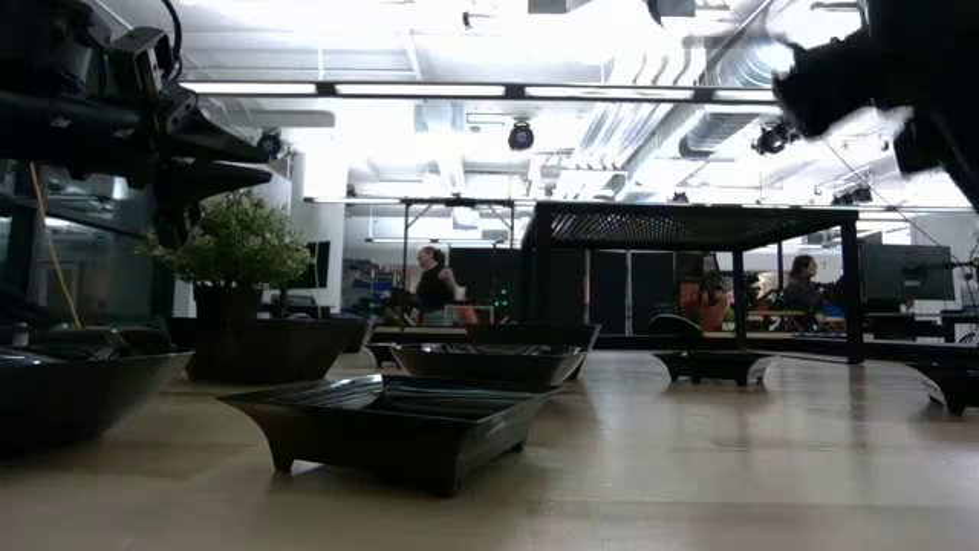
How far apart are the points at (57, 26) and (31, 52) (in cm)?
2.9
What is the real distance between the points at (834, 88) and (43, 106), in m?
0.554
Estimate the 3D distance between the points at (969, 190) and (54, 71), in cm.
63.8
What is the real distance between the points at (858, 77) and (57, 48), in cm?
57.2
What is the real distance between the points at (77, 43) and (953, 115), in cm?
59.6
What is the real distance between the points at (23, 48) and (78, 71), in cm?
3.5
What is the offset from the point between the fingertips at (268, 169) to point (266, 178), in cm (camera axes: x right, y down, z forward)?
-0.3, 0.7, 0.4
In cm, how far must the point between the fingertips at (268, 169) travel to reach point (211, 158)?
4.4
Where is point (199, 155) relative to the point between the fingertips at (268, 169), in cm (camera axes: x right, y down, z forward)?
-3.9, -0.4, -3.5
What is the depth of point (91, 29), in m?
0.415
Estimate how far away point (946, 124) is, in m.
0.250
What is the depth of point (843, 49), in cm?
29.5
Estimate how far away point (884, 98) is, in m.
0.318
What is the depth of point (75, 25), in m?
0.401
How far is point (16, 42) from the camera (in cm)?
37.9
